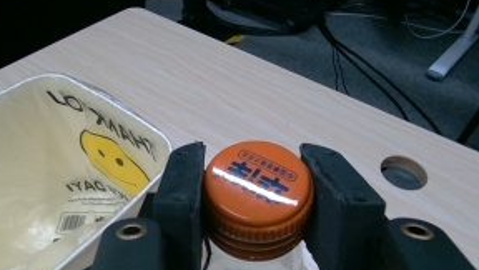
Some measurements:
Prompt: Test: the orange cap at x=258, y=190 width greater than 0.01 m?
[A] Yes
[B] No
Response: A

